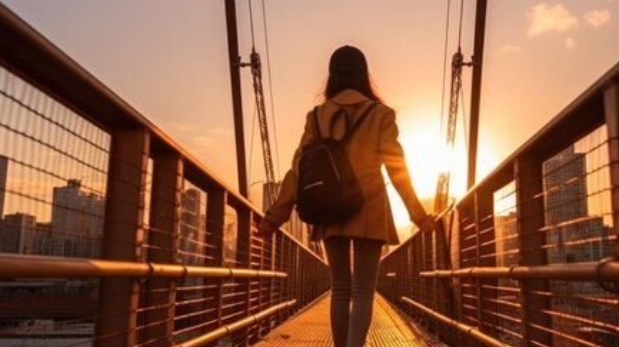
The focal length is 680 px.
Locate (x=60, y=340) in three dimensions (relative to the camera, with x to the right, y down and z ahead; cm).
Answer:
(-78, 53, 220)

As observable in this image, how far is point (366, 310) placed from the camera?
9.95 ft

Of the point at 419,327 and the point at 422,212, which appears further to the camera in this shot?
the point at 419,327

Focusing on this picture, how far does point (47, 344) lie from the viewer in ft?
6.94

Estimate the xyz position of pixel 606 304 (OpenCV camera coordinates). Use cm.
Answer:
(89, 39, 199)

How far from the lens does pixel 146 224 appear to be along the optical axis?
2673 mm

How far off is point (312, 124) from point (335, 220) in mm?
512

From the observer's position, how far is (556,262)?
2.79m

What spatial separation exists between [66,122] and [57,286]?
46cm

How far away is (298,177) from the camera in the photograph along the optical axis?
308cm

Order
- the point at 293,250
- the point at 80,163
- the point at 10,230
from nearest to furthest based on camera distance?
the point at 10,230, the point at 80,163, the point at 293,250

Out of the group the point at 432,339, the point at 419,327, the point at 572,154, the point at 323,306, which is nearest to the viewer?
the point at 572,154

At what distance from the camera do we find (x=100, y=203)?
243 centimetres

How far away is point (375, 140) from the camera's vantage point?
3097 millimetres

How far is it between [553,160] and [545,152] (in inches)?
4.0

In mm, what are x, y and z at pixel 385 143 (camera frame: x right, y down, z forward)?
(347, -137, 3104)

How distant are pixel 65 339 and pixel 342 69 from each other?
5.87 ft

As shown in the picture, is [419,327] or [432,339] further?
[419,327]

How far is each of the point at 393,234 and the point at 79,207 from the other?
152 cm

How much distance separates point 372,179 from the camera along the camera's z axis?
3074 millimetres

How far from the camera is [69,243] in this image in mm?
2036

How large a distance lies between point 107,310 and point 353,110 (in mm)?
1364

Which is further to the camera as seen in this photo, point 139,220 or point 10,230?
point 139,220
